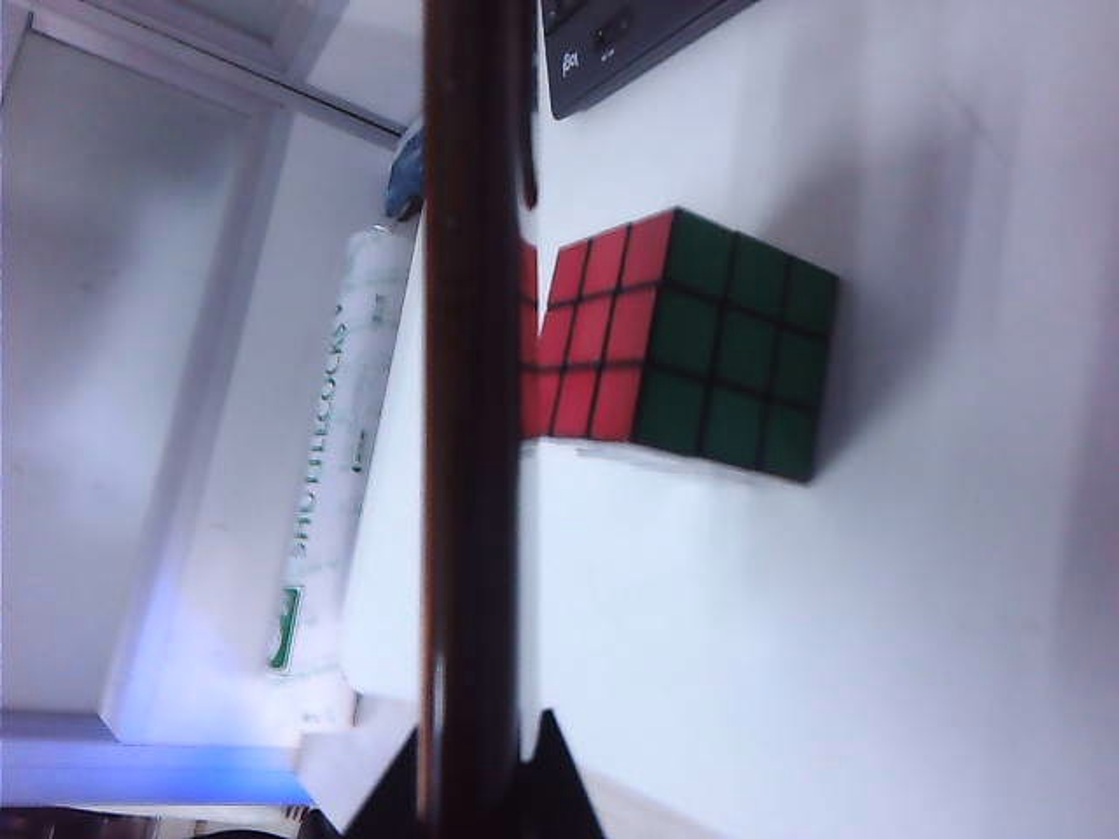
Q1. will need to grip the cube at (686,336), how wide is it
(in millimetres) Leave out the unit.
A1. 75

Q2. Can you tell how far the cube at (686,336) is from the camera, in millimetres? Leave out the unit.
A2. 185

